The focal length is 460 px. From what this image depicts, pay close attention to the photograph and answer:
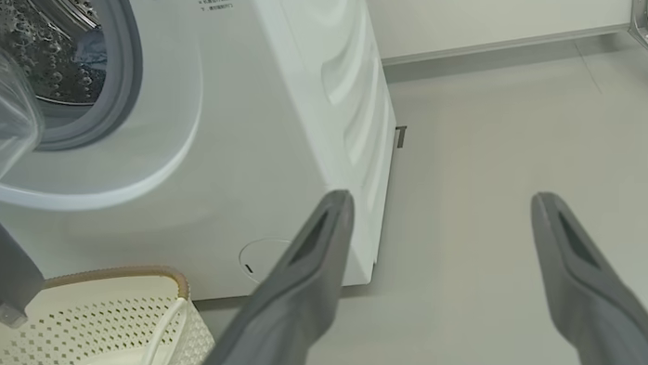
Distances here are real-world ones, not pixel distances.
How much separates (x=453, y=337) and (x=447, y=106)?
0.614m

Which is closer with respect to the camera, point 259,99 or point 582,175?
point 259,99

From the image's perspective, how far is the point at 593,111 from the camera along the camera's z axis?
860mm

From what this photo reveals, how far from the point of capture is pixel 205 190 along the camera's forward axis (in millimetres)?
567

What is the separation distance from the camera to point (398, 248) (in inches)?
28.54

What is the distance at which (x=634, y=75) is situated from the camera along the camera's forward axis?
3.012 ft

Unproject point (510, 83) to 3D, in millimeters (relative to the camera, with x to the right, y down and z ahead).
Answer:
(438, -241, 1042)

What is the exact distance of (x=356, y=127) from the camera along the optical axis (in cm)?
66.0

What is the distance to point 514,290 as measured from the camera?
23.20 inches

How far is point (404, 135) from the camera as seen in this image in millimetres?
992

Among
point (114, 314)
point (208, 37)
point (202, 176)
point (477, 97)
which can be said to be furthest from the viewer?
point (477, 97)

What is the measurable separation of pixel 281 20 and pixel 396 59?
2.155 feet

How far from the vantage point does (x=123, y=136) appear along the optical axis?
0.561 meters

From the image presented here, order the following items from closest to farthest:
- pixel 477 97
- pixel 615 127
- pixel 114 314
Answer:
1. pixel 114 314
2. pixel 615 127
3. pixel 477 97

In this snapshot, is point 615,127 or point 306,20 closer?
point 306,20

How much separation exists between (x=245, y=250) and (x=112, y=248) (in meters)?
0.172

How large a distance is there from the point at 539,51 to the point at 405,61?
14.43 inches

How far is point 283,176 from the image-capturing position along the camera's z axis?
1.761 feet

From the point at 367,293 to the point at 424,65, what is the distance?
70.7cm

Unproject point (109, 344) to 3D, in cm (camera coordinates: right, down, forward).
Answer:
(-29.2, 22.4, 70.0)

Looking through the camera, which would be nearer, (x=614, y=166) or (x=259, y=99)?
(x=259, y=99)

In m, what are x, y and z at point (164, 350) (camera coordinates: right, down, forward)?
(-0.194, 0.209, 0.615)

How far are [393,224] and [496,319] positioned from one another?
25.6cm
